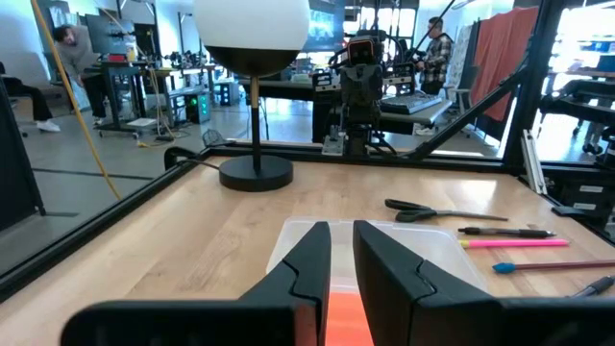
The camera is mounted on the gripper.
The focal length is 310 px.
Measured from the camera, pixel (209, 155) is 0.784m away.
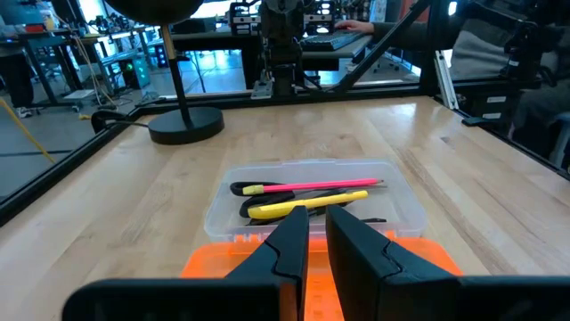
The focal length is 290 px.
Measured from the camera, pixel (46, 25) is 3.381m away.
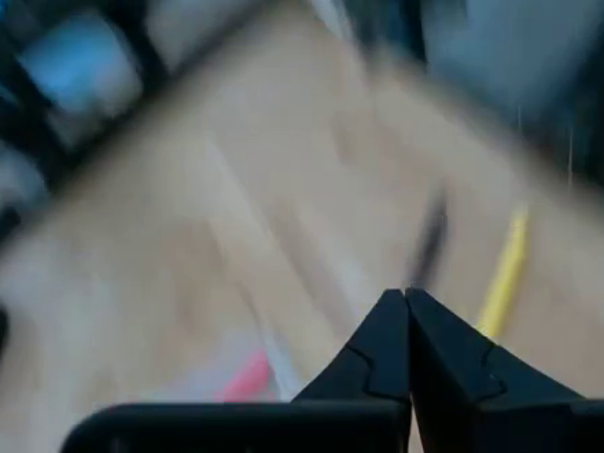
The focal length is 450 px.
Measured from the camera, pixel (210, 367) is 0.363m away.
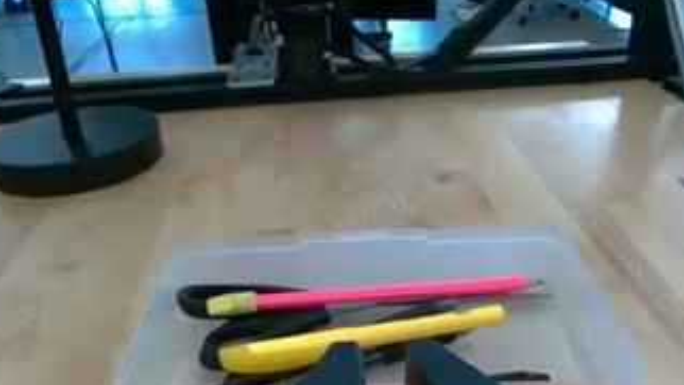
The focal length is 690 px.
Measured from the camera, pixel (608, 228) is 0.463m away.
